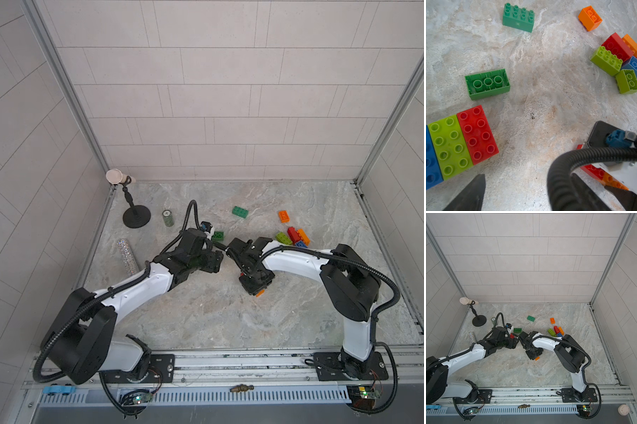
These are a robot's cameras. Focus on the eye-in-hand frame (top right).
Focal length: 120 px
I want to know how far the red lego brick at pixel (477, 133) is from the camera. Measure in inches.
Around 5.5 in
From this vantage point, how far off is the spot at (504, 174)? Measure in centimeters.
Around 16.6 cm
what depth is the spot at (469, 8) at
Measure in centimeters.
Around 24.0 cm
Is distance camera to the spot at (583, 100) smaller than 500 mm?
Yes
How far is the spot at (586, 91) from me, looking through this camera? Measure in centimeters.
Around 25.0 cm
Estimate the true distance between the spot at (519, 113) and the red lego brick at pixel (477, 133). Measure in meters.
Around 0.076 m
